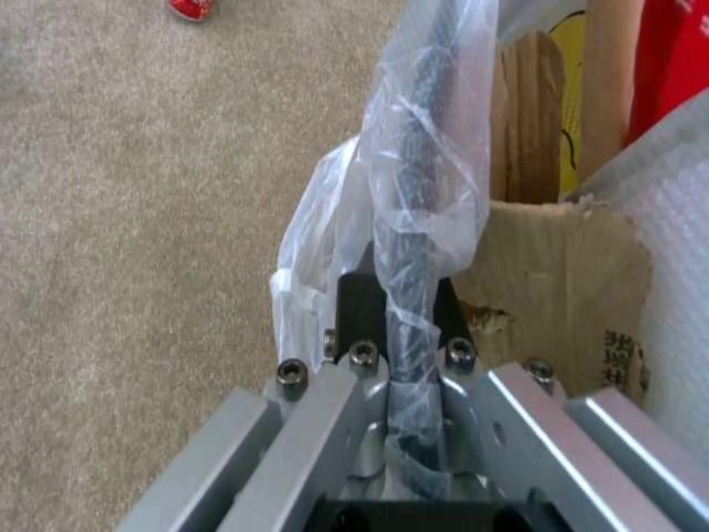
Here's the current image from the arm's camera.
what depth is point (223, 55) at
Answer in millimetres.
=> Close to 451 mm.
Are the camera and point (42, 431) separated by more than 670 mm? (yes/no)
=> No.
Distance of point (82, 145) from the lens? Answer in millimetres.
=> Around 376 mm.
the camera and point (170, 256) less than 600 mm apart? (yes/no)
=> Yes.
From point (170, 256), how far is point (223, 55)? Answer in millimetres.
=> It's about 213 mm.
